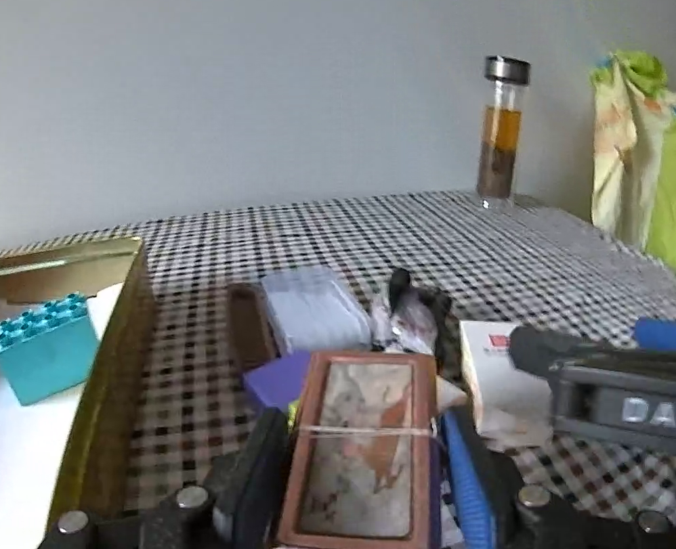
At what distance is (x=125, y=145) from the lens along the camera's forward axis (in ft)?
1.411

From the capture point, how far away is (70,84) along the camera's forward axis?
37.4cm

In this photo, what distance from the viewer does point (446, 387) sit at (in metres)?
0.189

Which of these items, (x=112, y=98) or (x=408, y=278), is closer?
(x=408, y=278)

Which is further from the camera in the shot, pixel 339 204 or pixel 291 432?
pixel 339 204

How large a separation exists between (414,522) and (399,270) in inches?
7.11

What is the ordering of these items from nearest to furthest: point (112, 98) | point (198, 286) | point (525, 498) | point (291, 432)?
point (525, 498) → point (291, 432) → point (198, 286) → point (112, 98)

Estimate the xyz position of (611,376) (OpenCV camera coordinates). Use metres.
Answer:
(0.069, 0.025, 0.085)

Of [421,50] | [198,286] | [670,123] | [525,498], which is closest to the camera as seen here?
[525,498]

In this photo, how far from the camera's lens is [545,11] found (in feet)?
1.653

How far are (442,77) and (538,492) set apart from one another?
556 millimetres

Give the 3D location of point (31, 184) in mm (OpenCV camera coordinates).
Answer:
(-380, -120, 402)

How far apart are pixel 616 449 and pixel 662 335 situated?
6.6 cm

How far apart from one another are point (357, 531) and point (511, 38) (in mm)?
652

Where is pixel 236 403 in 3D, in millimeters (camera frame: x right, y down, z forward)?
(-53, 66, 203)

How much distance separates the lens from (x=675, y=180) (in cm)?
57.4

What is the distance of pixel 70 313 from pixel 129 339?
37mm

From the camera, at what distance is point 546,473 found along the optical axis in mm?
159

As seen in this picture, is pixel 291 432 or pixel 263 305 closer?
pixel 291 432

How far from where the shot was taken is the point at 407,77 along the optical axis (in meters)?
0.502

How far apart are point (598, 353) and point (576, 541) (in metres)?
0.067

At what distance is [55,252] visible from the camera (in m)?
0.264

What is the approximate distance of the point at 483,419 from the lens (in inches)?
6.63
